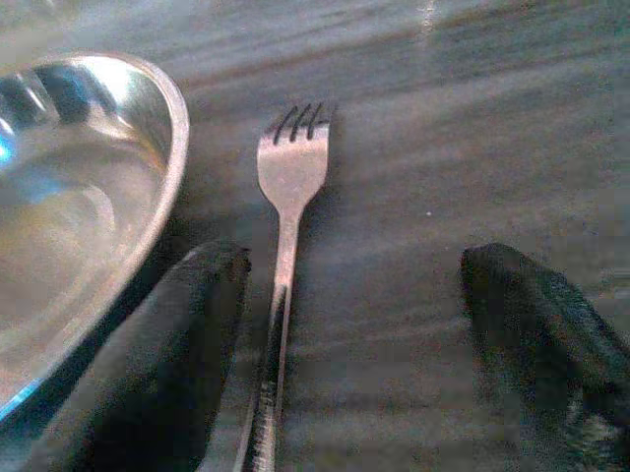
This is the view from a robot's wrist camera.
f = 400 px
farthest of the spot at pixel column 87, row 155 and the spot at pixel column 299, row 440 ... The spot at pixel column 87, row 155
the spot at pixel column 142, row 166 depth beyond the spot at pixel column 534, row 400 ... 2.6 in
estimated depth of the spot at pixel column 287, row 248 ... 4.3 in
the spot at pixel column 299, row 440 ↔ the spot at pixel column 245, row 424 distance ... 0.5 in
depth to the spot at pixel column 345, row 257 ... 4.2 in
